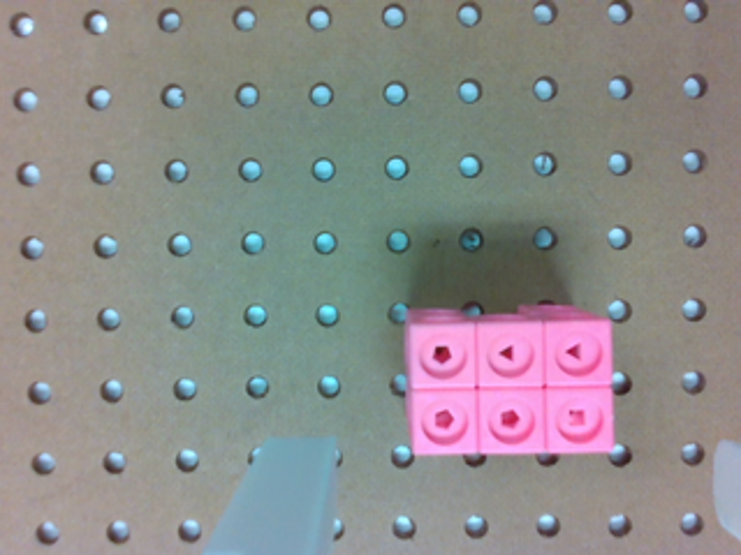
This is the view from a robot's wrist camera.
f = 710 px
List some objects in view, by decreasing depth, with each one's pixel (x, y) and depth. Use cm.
1. pink plastic block: [441, 352], 21.7 cm
2. pink plastic block: [441, 422], 21.6 cm
3. pink plastic block: [512, 422], 21.5 cm
4. pink plastic block: [577, 419], 21.2 cm
5. pink plastic block: [510, 348], 20.9 cm

